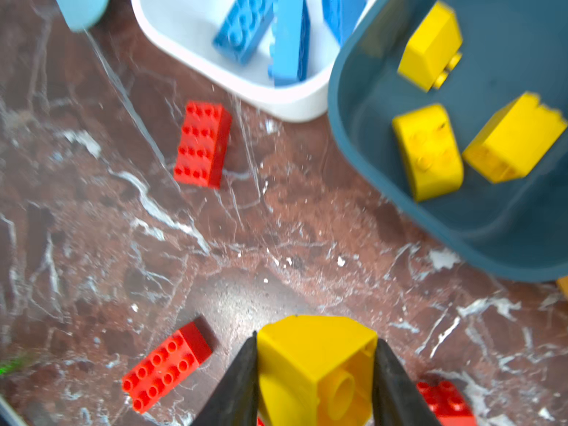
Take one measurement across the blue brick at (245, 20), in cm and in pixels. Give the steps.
Physical size ≈ 3.6 cm
Edges: (229, 11), (265, 31)
Size in the image = sqrt((265 - 229)^2 + (31 - 11)^2) = 41 px
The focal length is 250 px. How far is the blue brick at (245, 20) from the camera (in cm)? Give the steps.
Depth = focal length * physical size / size in the image = 250 * 3.6 / 41 = 22.0 cm
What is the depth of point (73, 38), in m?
0.25
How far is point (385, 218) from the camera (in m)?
0.20
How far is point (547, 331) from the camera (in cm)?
17.6
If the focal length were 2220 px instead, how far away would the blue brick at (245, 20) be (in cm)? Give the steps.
Depth = focal length * physical size / size in the image = 2220 * 3.6 / 41 = 194.9 cm
